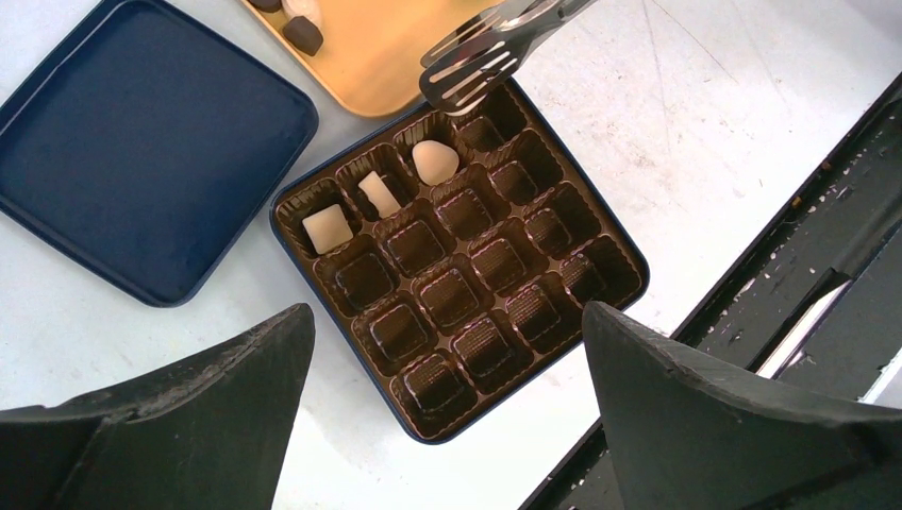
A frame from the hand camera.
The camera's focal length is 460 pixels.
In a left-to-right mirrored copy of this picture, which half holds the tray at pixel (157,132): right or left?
right
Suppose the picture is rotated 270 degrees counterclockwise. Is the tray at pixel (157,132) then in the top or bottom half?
top
